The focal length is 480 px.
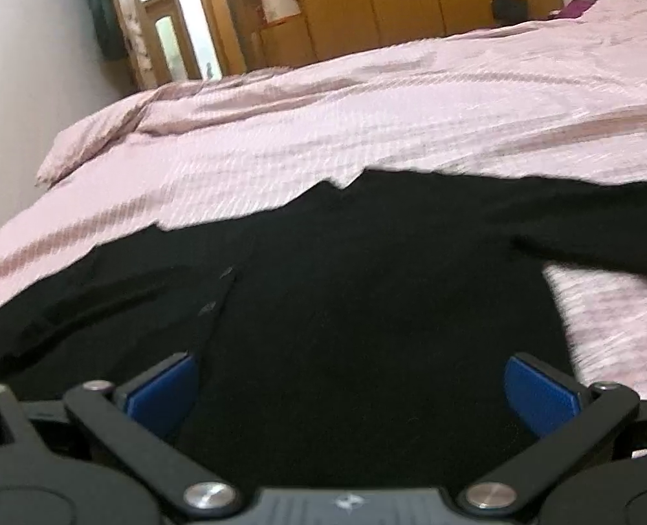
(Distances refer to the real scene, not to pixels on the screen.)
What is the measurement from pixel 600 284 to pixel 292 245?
251 mm

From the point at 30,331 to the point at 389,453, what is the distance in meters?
0.369

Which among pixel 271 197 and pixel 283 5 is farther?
pixel 283 5

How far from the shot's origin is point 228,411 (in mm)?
252

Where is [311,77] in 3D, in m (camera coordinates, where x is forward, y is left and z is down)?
(1.191, 0.035, -0.479)

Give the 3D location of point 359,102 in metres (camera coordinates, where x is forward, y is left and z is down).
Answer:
(0.897, -0.067, -0.310)

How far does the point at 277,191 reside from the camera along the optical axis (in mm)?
553

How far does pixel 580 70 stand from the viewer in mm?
742

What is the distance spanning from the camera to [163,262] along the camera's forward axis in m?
0.460

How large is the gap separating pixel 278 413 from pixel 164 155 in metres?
0.830

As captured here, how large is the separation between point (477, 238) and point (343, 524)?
309 millimetres

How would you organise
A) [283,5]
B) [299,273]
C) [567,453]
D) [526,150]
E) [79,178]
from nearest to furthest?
[567,453] < [299,273] < [526,150] < [79,178] < [283,5]

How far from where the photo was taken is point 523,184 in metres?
0.391

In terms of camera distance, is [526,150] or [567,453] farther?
[526,150]

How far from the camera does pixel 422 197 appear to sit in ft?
1.396

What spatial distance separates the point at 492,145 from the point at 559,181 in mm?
121

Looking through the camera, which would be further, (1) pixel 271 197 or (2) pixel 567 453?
(1) pixel 271 197

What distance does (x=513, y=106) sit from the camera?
62.4cm

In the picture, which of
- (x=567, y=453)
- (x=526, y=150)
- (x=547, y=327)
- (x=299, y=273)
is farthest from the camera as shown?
(x=526, y=150)

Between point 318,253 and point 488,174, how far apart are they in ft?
0.615

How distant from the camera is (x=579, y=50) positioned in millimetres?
948

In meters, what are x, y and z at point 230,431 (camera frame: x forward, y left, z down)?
(0.238, 0.049, 0.088)

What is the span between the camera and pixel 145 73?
3043 millimetres
